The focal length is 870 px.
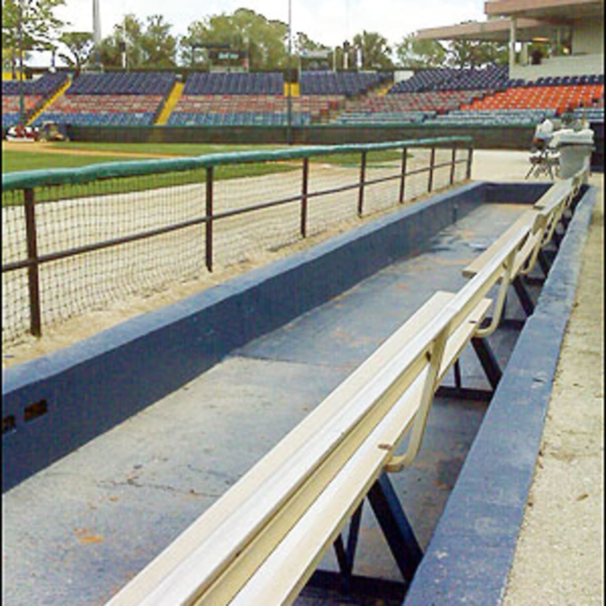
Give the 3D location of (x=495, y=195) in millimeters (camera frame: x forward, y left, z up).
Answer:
(13984, -3103, 1741)

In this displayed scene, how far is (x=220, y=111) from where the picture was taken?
141ft

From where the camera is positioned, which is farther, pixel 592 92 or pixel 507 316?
pixel 592 92

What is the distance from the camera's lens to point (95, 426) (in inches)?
144

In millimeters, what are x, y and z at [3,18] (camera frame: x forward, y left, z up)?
(1267, 438, 416)

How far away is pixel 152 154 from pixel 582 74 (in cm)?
2080

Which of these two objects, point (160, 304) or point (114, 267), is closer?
point (160, 304)

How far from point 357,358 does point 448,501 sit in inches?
114

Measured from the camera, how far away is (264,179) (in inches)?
567

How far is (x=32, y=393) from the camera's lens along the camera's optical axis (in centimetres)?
323

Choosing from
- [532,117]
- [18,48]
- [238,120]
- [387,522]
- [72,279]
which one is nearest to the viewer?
[18,48]

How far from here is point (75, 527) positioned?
2.96 metres

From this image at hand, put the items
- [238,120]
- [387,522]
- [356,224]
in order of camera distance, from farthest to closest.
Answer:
[238,120] > [356,224] > [387,522]

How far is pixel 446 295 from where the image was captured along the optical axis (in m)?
3.93

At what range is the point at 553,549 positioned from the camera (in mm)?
2035

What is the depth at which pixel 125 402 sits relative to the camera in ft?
12.7

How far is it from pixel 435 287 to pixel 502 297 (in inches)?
122

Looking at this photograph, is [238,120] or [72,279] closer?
[72,279]

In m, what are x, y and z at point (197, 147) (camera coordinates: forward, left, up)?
(31.12, 3.80, 5.58)

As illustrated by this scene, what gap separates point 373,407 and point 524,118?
29.2 meters

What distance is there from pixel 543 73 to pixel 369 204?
31614 millimetres

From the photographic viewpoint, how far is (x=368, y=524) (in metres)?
3.06

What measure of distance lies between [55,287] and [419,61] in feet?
144
